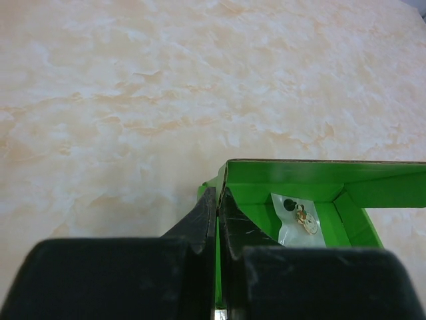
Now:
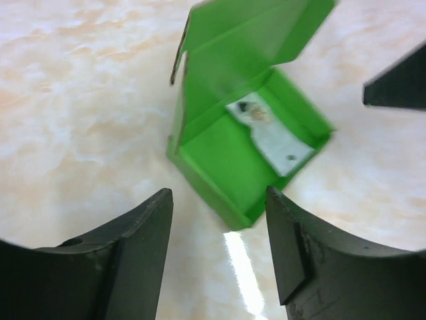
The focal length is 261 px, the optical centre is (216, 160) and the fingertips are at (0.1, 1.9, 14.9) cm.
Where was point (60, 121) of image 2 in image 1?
[67, 187]
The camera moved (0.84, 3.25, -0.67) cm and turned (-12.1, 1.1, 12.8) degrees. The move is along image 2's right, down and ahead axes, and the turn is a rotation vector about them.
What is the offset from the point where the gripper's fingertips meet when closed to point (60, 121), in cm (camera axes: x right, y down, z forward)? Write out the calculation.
Same point in image 1: (67, 187)
Lens distortion: small
With the camera's turn undone = (67, 187) rotated by (12.1, -1.1, -12.8) degrees = (66, 165)
Parallax in y = 165 - 121 = 44 px
Pixels from centre = 165 - 160 = 5 px
Depth = (focal length × move down - pixels from centre × move ahead) / parallax = (261 × 3.25 - 5 × (-0.67)) / 44 = (848.25 - (-3.35)) / 44 = 851.6 / 44 = 19.4 cm
Right of the camera = (x - centre x) × depth / focal length = (60 - 216) × 19.4 / 261 = -11.6 cm
Down from the camera = (y - centre y) × depth / focal length = (121 - 160) × 19.4 / 261 = -2.9 cm
Offset = (right, down, depth) - fingertips = (-11.6, -2.9, 19.4) - (0.1, 1.9, 14.9) = (-11.7, -4.8, 4.5) cm
Between the fingers? no
